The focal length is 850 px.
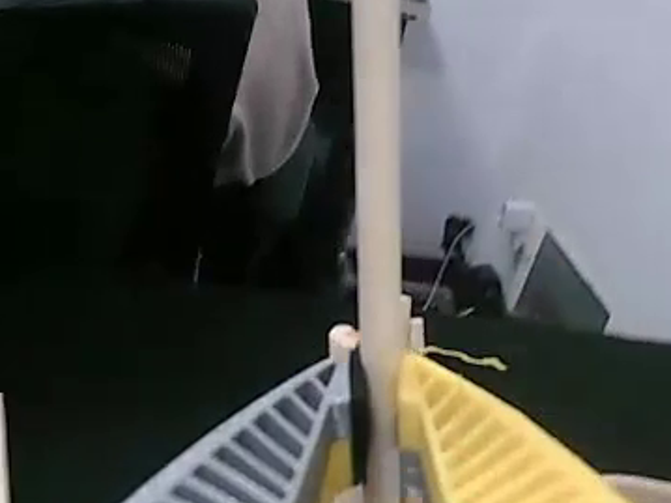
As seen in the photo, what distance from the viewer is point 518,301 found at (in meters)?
1.507

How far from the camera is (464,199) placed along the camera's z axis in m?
1.699

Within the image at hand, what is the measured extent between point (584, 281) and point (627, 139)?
236mm

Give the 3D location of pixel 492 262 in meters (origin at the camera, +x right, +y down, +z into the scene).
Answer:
(0.301, 0.022, 1.614)

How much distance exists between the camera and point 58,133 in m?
0.465

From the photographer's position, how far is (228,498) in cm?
9.5

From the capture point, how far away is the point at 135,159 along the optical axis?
51.0 centimetres

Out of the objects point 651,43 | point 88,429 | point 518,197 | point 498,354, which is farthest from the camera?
point 518,197

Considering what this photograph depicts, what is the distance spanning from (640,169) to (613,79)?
0.162 metres

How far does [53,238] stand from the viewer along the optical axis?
20.34 inches

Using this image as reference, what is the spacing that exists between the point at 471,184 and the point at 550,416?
1.241m

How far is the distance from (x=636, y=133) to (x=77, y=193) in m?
0.910

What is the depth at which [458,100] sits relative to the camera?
5.377 feet

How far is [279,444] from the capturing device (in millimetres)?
108

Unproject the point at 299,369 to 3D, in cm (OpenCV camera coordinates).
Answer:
(-1.9, 6.3, 46.1)

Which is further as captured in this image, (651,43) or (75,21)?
(651,43)

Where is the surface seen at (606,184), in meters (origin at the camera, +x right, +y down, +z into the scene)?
(0.409, -0.101, 1.252)

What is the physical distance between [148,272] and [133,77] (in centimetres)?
16.6

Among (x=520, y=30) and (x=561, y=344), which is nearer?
(x=561, y=344)

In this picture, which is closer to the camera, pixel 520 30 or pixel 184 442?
pixel 184 442

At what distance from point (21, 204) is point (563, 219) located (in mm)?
1035

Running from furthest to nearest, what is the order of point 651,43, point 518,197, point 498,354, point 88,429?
point 518,197 > point 651,43 > point 498,354 > point 88,429

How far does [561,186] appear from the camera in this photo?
1.377 meters
